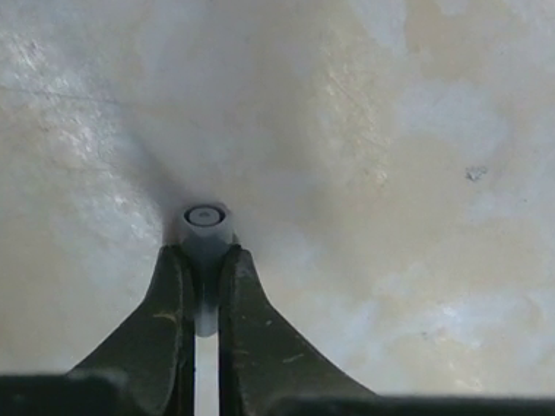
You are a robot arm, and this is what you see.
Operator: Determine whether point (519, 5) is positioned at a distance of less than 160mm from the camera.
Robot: yes
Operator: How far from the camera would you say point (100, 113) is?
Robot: about 128mm
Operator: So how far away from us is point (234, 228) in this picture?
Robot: about 147mm
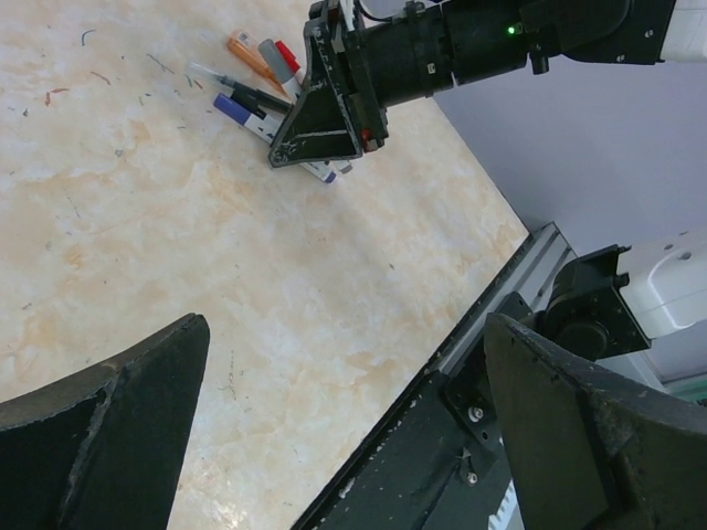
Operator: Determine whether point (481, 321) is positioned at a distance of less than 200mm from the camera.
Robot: no
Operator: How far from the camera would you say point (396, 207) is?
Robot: about 492mm
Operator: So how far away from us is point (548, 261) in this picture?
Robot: about 650mm
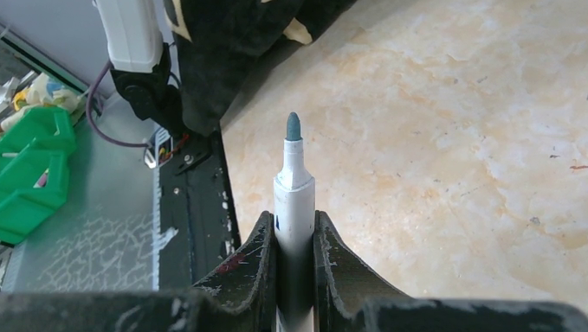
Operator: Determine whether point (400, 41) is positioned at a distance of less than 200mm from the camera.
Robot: no
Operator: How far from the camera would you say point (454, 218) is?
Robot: about 313mm
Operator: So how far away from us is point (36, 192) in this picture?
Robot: about 683mm
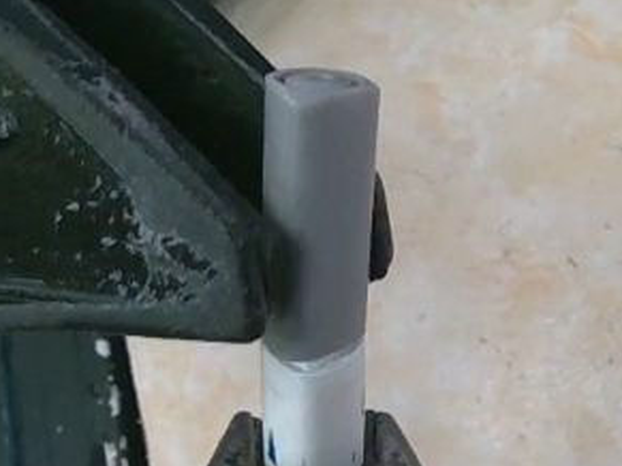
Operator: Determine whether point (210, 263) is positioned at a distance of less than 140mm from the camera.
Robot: yes
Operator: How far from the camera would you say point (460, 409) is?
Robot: about 325mm
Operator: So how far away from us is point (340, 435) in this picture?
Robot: about 109mm
